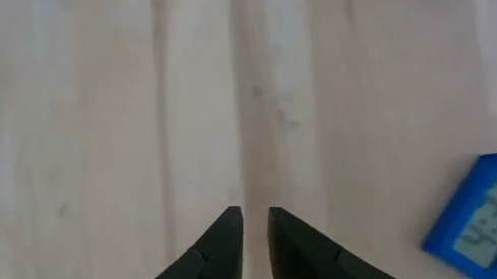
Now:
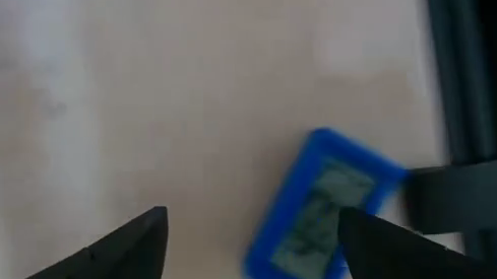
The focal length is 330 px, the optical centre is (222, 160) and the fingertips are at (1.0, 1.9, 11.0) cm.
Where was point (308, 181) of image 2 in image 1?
[481, 191]
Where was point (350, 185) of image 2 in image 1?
out of view
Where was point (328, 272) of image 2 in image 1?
out of view
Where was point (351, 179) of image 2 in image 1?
out of view
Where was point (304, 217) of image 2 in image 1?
[478, 217]
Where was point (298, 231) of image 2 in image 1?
[473, 227]
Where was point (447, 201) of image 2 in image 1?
out of view
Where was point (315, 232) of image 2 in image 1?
[487, 228]
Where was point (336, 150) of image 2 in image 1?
out of view
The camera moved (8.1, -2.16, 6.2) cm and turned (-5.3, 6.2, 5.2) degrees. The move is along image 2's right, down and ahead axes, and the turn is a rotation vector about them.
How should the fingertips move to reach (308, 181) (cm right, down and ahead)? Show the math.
Same point in image 1: (481, 191)
Lens distortion: small
Corrected for the turn = (481, 191) rotated by (5.3, -6.2, -5.2) degrees = (428, 139)
Shift in x = 428 - 308 = 120 px
Pixels from centre = 428 - 222 = 206 px
Depth = (focal length * move right - pixels from centre * move ahead) / shift = (330 * 8.1 - 206 * 6.2) / 120 = (2673 - 1277.2) / 120 = 1395.8 / 120 = 11.6 cm
Right of the camera = (x - centre x) * depth / focal length = (308 - 222) * 11.6 / 330 = 3.0 cm
Down from the camera = (y - centre y) * depth / focal length = (181 - 160) * 11.6 / 330 = 0.7 cm
From the fingertips = (right, down, depth) - fingertips = (3.0, 0.7, 11.6) - (1.0, 1.9, 11.0) = (2.0, -1.2, 0.6) cm
Between the fingers? maybe
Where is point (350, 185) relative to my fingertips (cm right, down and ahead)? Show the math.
Same point in image 1: out of view, so can't triangulate
Depth: about 12.3 cm
Right of the camera = (x - centre x) * depth / focal length = (350 - 222) * 12.3 / 330 = 4.8 cm
Down from the camera = (y - centre y) * depth / focal length = (185 - 160) * 12.3 / 330 = 0.9 cm
From the fingertips = (right, down, depth) - fingertips = (4.8, 0.9, 12.3) - (1.0, 1.9, 11.0) = (3.8, -1.0, 1.3) cm
Between the fingers? no
